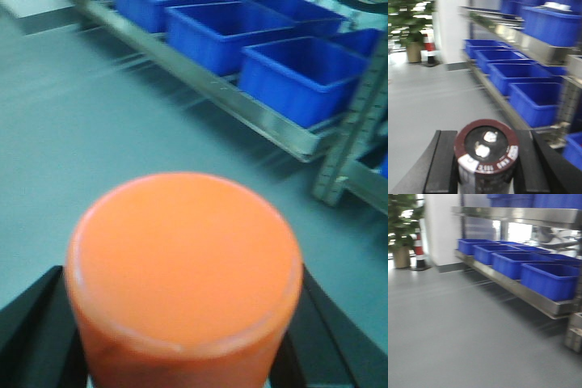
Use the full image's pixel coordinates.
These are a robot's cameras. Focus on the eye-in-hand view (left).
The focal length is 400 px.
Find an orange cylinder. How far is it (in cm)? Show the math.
Position in the image: (183, 259)
Edge pixels: (65, 280), (301, 280)
Apparent size = 301 − 65 = 236 px
Real size ≈ 5.1 cm
Depth = focal length × real size / apparent size = 400 × 5.1 / 236 = 8.6 cm
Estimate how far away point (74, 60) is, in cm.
233.3
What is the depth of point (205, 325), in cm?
7.9
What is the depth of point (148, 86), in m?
2.163
